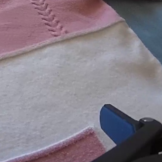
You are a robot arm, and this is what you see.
**How much distance separates the camera from the point at [0, 21] (metres)?**
around 0.239 m

**Tell me the distance between the camera and the point at [35, 108]. (in metres)**
around 0.191 m

**Need depth of the point at [145, 11] from the camera. (in metres)**
around 0.375 m

**From where this photo was taken, how far away is the point at [13, 83] (metres)?**
around 0.197 m

**Quick one: depth of the point at [52, 62] (metres)?**
around 0.227 m

**How far is the point at [158, 75] from where the picture was taken (metres)?**
around 0.273 m

**Would the point at [92, 49] be more than 0.5 m from the camera in this shot?**
no

